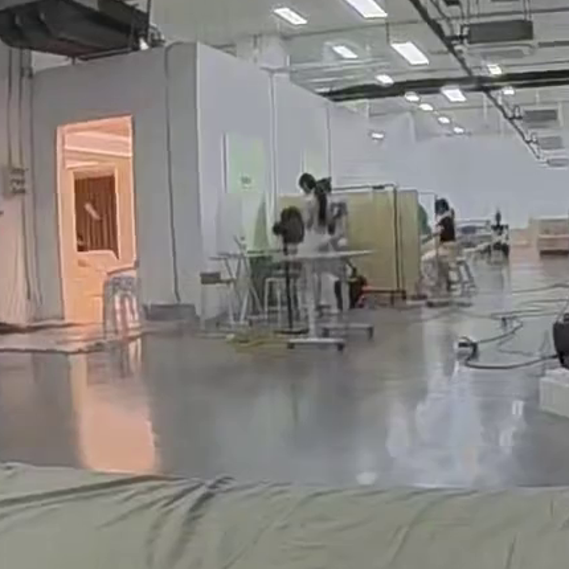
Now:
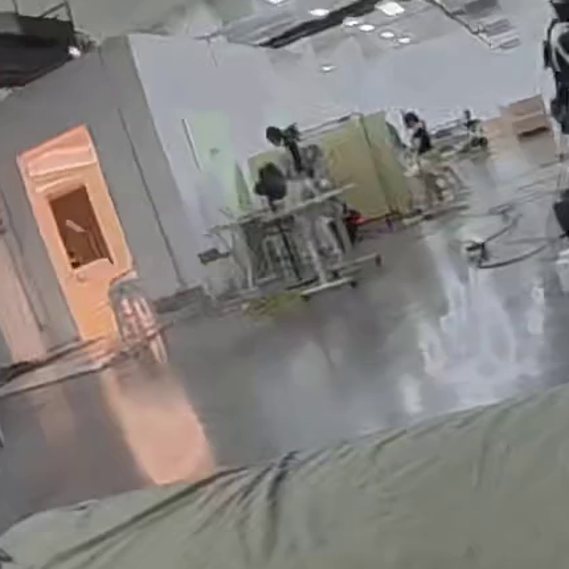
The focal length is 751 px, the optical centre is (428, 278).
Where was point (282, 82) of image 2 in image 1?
[330, 135]
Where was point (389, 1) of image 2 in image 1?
[454, 88]
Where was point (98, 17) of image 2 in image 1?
[174, 19]
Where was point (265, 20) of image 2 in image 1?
[331, 71]
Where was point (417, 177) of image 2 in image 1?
[431, 263]
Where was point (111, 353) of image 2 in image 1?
[89, 342]
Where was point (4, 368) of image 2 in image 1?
out of view
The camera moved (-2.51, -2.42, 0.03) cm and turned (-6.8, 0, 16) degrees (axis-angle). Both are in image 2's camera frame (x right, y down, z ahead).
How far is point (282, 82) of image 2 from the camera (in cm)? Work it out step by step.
Same point in image 1: (330, 135)
Lens distortion: too large to triangulate
Estimated depth ≈ 775.9 cm
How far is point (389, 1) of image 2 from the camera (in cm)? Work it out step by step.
Same point in image 1: (454, 88)
Lens distortion: too large to triangulate
Estimated depth ≈ 751.8 cm
